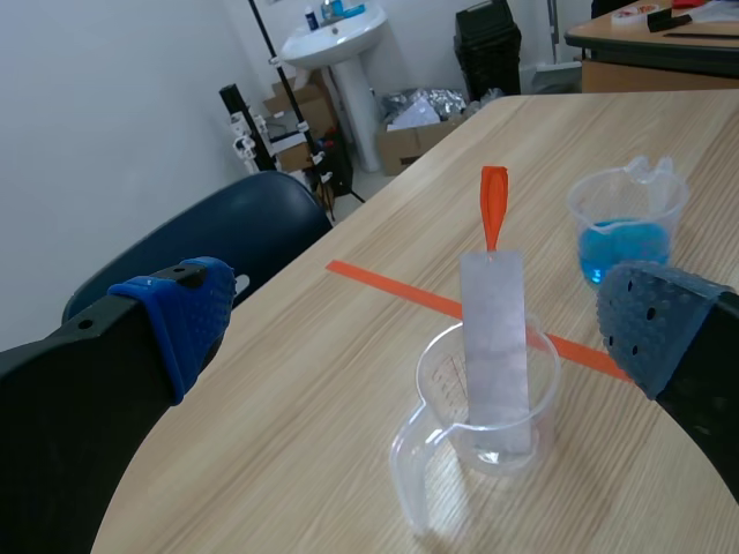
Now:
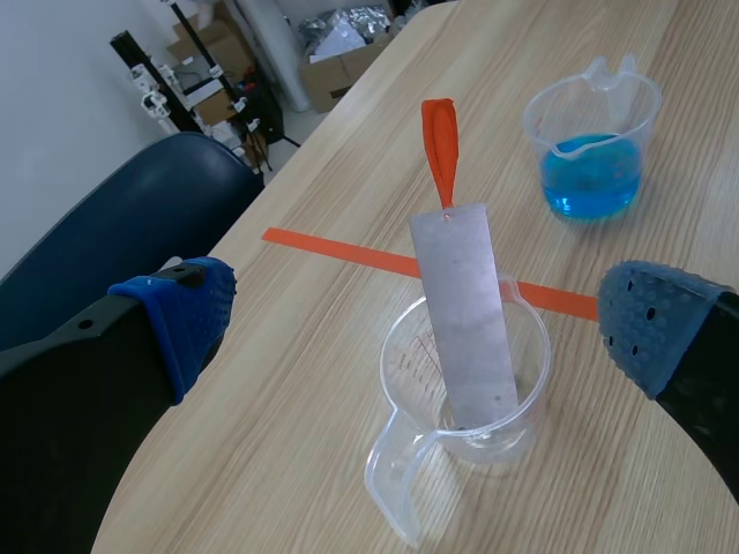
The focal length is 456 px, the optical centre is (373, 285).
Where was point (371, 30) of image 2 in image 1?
[447, 110]
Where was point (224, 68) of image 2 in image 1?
[310, 125]
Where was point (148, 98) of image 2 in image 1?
[240, 141]
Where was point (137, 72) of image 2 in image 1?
[236, 118]
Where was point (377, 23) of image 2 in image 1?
[453, 105]
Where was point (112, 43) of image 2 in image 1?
[220, 92]
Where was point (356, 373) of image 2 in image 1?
[391, 388]
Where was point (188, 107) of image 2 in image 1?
[272, 154]
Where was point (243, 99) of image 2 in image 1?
[321, 153]
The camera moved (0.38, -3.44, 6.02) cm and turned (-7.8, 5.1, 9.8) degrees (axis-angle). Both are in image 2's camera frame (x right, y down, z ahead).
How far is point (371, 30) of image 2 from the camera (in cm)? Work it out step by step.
Same point in image 1: (447, 110)
Lens distortion: small
Corrected for the turn = (447, 110) rotated by (7.8, -5.1, -9.8) degrees = (371, 29)
Disparity in y = 29 - 30 = -1 px, too small to triangulate
Depth: about 215.0 cm
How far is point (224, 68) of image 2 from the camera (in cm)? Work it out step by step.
Same point in image 1: (310, 125)
Lens distortion: small
Corrected for the turn = (310, 125) rotated by (7.8, -5.1, -9.8) degrees = (229, 66)
Disparity in x = 229 - 224 = 5 px, too small to triangulate
Depth: about 224.0 cm
